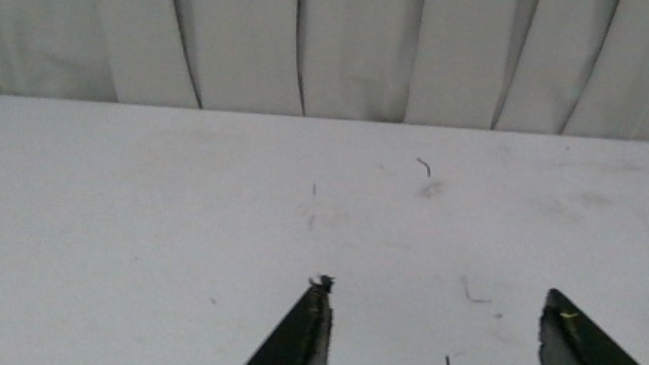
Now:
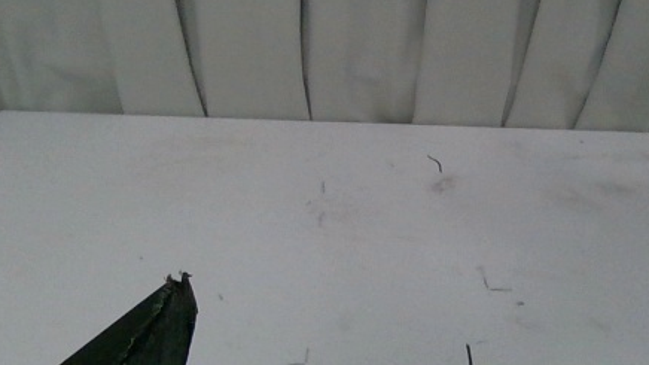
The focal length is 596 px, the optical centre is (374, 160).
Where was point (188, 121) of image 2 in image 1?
[182, 113]
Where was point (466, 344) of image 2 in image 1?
[446, 356]
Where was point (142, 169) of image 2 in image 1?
[136, 163]
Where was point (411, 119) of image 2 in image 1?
[403, 119]
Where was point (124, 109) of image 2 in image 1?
[118, 98]
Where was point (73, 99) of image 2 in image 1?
[68, 85]
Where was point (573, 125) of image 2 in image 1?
[561, 131]
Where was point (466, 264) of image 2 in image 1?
[449, 273]
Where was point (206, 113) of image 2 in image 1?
[200, 106]
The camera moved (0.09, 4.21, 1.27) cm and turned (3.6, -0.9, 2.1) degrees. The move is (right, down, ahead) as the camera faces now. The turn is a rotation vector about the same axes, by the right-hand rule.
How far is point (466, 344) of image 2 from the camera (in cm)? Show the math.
Match in image 1: (446, 356)
Lens distortion: small
With the camera's turn undone = (446, 356) rotated by (-3.6, 0.9, -2.1) degrees = (465, 396)
Parallax in y = 396 - 344 = 52 px
Pixels from centre = 396 - 160 = 236 px
Depth = (focal length · move down - pixels from centre · move ahead) / parallax = (596 · 4.21 - 236 · 1.27) / 52 = (2509.16 - 299.72) / 52 = 2209.44 / 52 = 42.5 cm
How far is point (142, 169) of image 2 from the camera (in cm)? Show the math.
Match in image 1: (136, 163)
Lens distortion: small
With the camera's turn undone = (136, 163) rotated by (-3.6, 0.9, -2.1) degrees = (147, 209)
Parallax in y = 209 - 169 = 40 px
Pixels from centre = 209 - 160 = 49 px
Depth = (focal length · move down - pixels from centre · move ahead) / parallax = (596 · 4.21 - 49 · 1.27) / 40 = (2509.16 - 62.23) / 40 = 2446.93 / 40 = 61.2 cm
